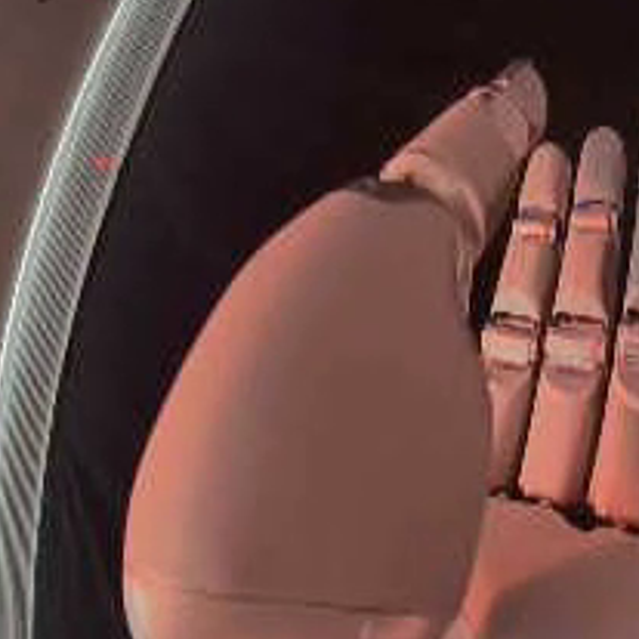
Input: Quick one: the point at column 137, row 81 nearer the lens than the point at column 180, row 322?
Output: no
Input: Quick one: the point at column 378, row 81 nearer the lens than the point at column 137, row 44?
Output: yes
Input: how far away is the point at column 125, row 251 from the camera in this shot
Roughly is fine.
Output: That's 122 cm.
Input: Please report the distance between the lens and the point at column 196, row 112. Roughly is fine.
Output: The point at column 196, row 112 sits about 117 cm away.
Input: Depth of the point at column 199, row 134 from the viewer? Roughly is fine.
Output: Close to 114 cm.
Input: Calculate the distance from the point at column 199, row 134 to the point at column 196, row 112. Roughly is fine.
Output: Straight line: 8 cm.
